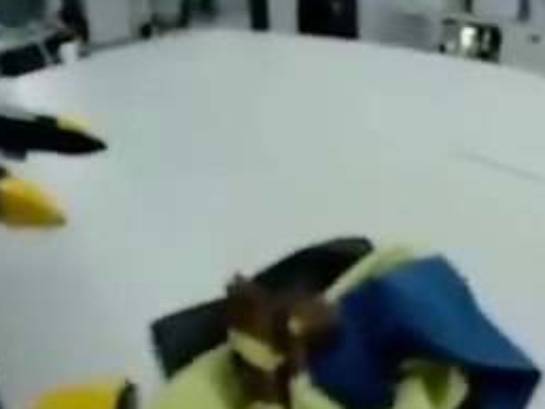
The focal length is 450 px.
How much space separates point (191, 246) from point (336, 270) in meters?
0.158

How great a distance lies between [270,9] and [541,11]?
205.4 centimetres

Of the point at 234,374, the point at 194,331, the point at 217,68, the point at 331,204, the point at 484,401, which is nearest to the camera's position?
the point at 484,401

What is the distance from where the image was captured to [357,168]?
0.535 metres

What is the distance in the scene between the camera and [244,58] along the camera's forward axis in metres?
1.247

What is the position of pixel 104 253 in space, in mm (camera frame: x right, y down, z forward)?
(-165, 48, 413)

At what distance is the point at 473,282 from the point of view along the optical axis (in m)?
0.326

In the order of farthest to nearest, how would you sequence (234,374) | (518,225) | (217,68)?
(217,68), (518,225), (234,374)

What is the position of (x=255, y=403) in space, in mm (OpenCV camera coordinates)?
(-11, 99, 207)

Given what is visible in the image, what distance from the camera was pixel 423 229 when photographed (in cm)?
40.2

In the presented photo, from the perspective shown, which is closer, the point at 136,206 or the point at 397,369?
the point at 397,369

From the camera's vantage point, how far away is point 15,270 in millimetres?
394

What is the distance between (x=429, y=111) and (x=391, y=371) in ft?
1.971

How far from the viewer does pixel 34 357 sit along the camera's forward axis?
0.959 feet

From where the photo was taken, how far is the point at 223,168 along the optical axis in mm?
564

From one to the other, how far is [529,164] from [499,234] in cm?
19.1

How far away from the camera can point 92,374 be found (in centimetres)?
28.0

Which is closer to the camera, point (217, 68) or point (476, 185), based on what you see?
point (476, 185)

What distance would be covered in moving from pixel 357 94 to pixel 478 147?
0.326 meters

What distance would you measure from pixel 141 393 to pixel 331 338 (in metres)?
0.132

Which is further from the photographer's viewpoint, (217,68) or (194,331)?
(217,68)

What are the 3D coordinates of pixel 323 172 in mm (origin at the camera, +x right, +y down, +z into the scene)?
(60, -38, 528)

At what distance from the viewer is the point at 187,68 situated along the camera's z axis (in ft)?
3.897
